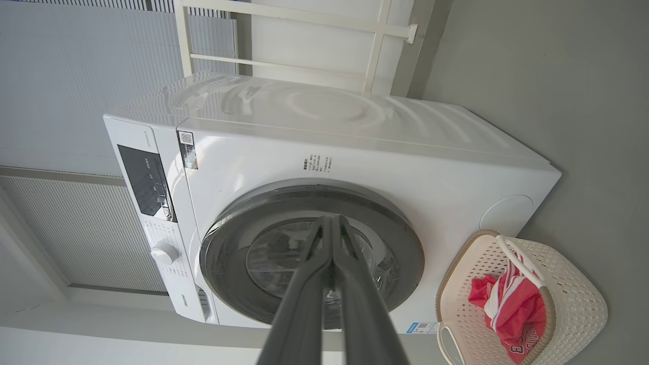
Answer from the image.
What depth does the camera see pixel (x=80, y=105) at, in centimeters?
126.8
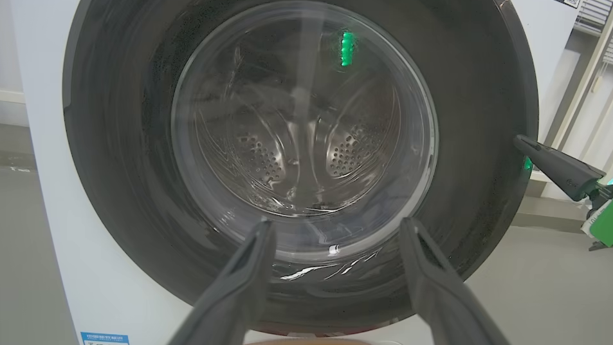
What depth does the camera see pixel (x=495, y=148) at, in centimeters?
32.8
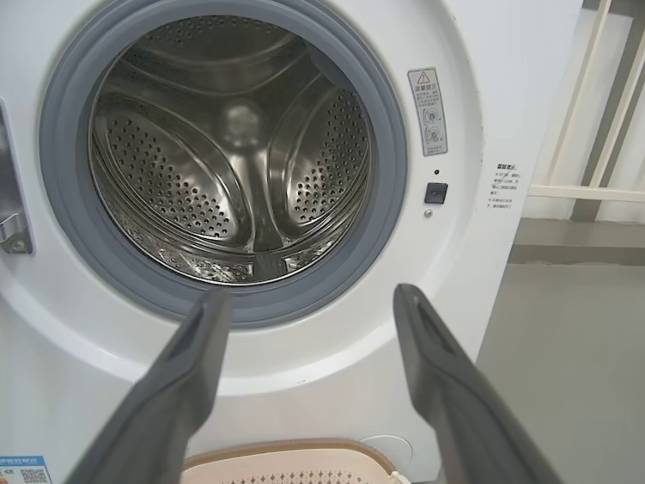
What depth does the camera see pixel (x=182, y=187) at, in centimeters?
77.5
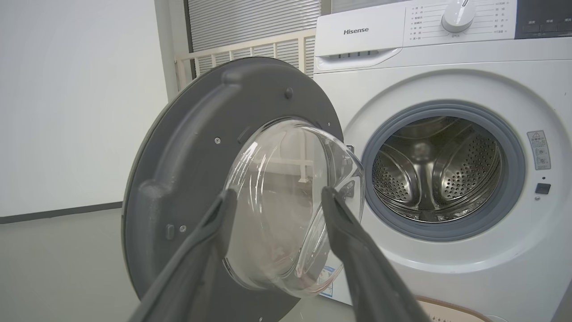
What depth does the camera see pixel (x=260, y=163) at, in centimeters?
27.4
